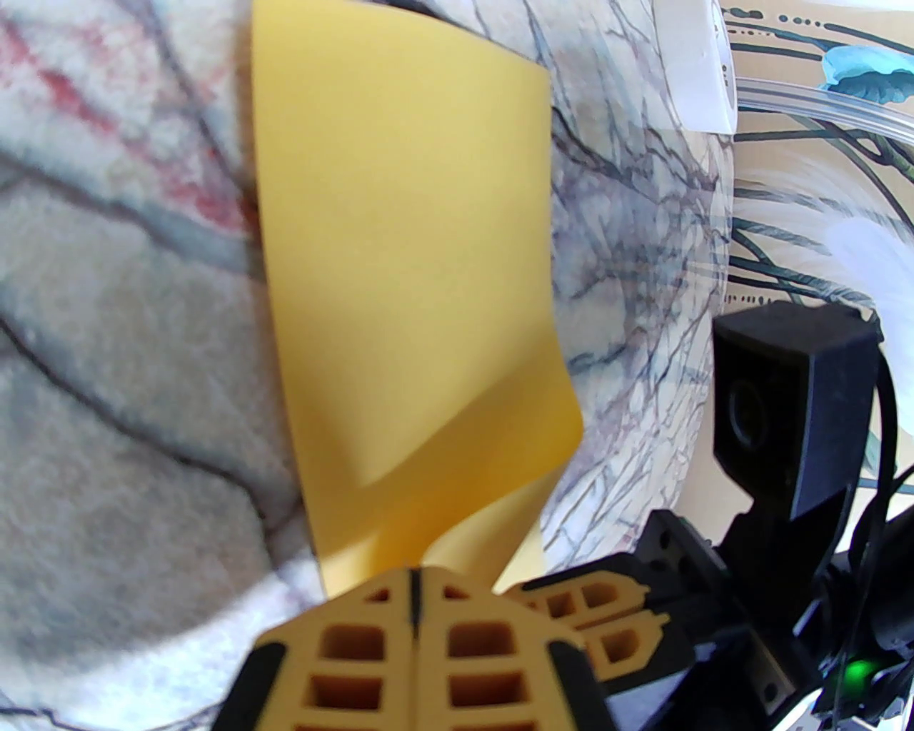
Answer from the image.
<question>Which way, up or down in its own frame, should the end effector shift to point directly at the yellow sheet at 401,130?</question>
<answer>It's up in the gripper's frame.</answer>
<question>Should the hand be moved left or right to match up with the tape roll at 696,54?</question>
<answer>right</answer>
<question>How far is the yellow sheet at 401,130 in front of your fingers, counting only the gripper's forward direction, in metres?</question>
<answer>I'd say 0.037 m.</answer>
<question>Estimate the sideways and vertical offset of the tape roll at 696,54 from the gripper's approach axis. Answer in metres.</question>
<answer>You'd move 0.175 m right and 0.146 m up.</answer>
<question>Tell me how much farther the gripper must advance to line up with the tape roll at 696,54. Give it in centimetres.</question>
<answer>Roughly 17.8 cm ahead of the tips.</answer>
